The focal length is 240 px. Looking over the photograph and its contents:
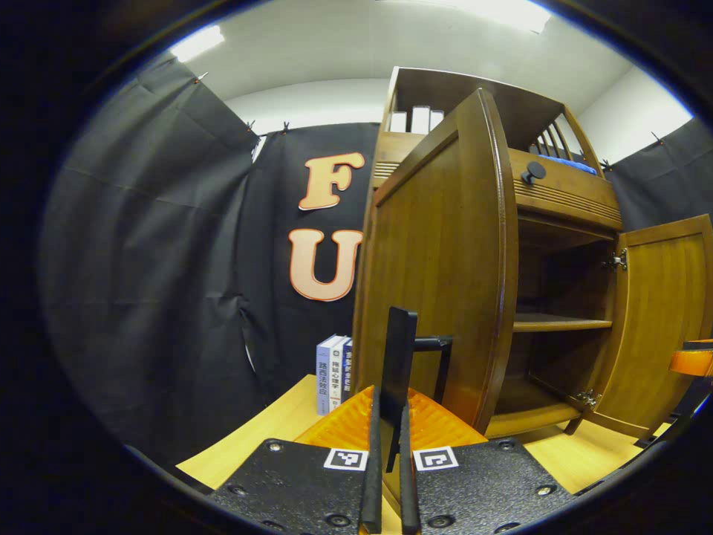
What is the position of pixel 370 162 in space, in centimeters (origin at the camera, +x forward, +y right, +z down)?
(88.6, 4.3, -48.7)

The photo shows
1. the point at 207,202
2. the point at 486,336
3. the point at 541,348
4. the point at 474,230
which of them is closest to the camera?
the point at 486,336

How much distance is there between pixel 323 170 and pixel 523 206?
82.3cm

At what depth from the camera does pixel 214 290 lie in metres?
0.823

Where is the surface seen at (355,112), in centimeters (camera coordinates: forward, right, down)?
(102.7, -4.3, -94.1)

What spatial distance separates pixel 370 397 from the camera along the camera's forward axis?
0.114 m

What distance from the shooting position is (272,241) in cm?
98.4

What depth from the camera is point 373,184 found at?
357mm

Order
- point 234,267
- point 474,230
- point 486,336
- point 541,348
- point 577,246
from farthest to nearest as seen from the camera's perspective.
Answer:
point 234,267
point 541,348
point 577,246
point 474,230
point 486,336

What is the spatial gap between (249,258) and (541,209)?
3.313 feet

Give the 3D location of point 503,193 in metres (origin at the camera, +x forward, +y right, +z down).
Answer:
(0.109, 0.081, -0.048)

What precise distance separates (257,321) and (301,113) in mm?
1303

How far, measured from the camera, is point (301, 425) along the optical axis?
44.6cm

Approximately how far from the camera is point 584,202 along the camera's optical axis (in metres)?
0.283

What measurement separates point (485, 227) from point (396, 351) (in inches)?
3.67

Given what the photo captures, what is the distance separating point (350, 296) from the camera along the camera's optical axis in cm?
87.6

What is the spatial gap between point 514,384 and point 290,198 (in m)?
1.169

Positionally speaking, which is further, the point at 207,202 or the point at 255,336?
the point at 255,336

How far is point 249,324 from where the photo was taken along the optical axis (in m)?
0.941

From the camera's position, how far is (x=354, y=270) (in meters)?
0.870

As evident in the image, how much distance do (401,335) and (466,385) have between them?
0.180 feet

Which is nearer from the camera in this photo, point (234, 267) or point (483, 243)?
point (483, 243)

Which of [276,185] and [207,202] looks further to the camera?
[276,185]
